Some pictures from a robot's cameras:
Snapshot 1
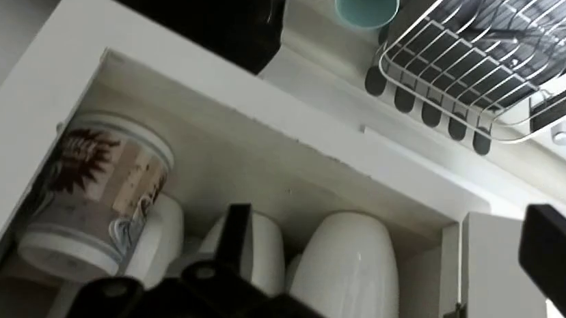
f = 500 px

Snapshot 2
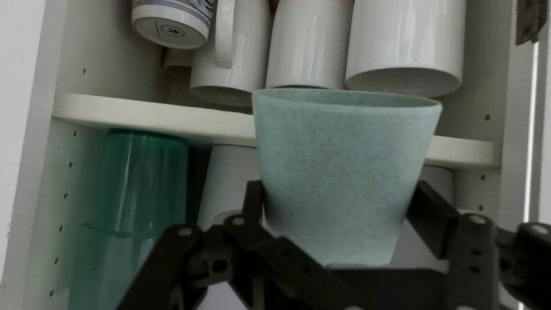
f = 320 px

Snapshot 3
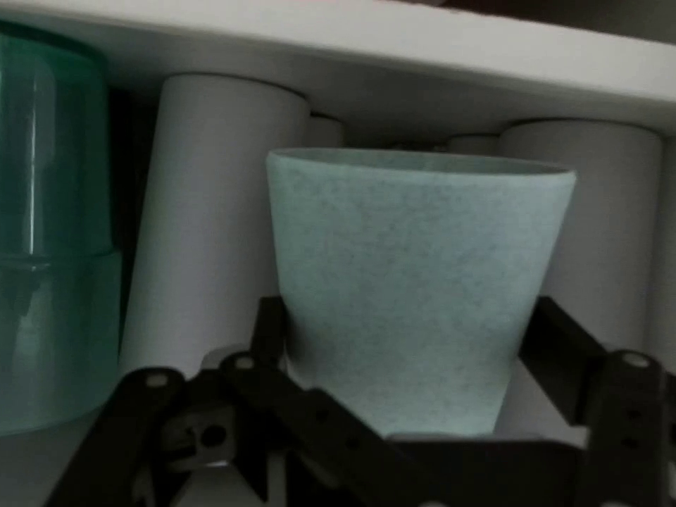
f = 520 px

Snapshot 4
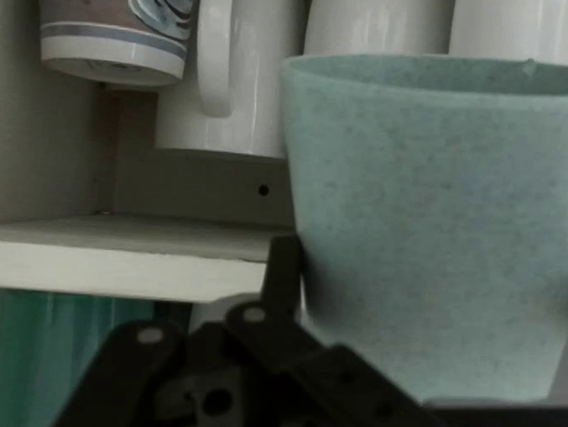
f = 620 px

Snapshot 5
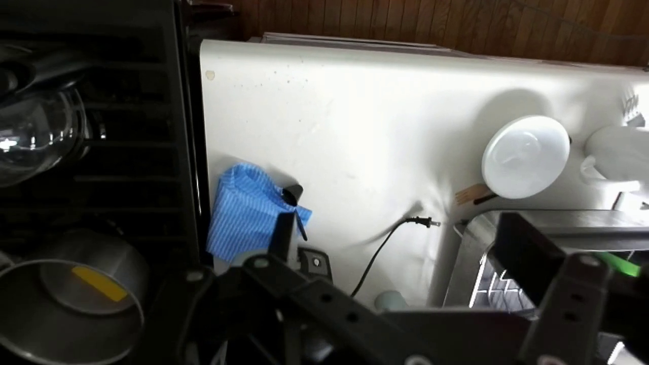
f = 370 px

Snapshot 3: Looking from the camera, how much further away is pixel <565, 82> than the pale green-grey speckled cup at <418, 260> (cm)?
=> 5.6 cm
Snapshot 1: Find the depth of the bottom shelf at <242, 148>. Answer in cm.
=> 38.4 cm
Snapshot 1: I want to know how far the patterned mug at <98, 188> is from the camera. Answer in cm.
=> 37.4 cm
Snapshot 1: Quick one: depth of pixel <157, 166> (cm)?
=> 40.3 cm
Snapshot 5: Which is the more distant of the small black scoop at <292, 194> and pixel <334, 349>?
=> The small black scoop at <292, 194>
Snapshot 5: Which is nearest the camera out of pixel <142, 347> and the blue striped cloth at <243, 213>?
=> Pixel <142, 347>
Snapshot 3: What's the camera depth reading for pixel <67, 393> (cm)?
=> 19.7 cm
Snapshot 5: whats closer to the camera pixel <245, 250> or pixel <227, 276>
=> Pixel <227, 276>
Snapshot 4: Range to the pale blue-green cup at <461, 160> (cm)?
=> 11.5 cm
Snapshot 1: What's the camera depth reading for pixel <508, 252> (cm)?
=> 39.4 cm
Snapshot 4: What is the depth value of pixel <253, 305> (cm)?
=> 12.3 cm
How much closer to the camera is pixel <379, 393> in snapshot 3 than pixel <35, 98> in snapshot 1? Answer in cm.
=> 17.1 cm
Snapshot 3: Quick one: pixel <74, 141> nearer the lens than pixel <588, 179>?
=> Yes
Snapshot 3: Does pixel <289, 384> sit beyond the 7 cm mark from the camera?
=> Yes
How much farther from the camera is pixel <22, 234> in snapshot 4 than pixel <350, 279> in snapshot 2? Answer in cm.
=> 18.8 cm
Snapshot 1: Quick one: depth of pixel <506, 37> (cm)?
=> 79.9 cm
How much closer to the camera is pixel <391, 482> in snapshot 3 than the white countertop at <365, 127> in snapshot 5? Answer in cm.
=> 47.4 cm
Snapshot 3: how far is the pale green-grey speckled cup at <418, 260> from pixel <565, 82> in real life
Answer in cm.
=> 9.9 cm
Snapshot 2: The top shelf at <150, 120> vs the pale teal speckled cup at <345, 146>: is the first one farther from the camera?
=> Yes
